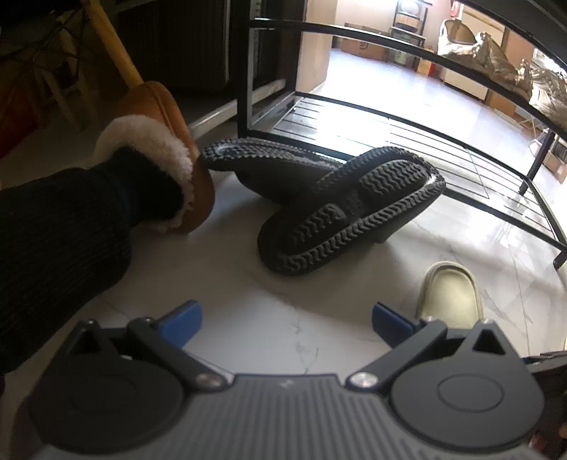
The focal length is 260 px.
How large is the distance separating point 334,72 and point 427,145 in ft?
2.827

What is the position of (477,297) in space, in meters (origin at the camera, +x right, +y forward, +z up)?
(0.281, 0.304, -0.081)

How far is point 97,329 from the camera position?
0.247 feet

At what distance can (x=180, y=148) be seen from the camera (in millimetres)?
275

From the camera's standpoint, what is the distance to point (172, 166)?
0.873 feet

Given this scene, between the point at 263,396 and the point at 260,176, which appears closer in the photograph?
the point at 263,396

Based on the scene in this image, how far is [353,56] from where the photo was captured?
1951 mm

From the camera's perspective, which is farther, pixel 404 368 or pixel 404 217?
pixel 404 217

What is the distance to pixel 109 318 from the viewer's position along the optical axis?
246mm

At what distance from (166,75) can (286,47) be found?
32.2 cm

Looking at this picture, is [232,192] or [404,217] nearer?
[404,217]

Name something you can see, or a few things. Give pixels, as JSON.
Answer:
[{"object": "black metal shoe rack", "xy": [390, 120]}, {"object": "yellow chair leg", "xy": [113, 42]}]

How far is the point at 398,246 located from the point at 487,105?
2.575m

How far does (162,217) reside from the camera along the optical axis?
0.301 meters

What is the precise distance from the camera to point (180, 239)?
13.11 inches

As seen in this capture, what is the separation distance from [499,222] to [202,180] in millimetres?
584

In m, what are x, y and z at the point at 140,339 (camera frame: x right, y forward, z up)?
(-0.049, 0.076, -0.033)

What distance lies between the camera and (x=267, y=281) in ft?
0.993
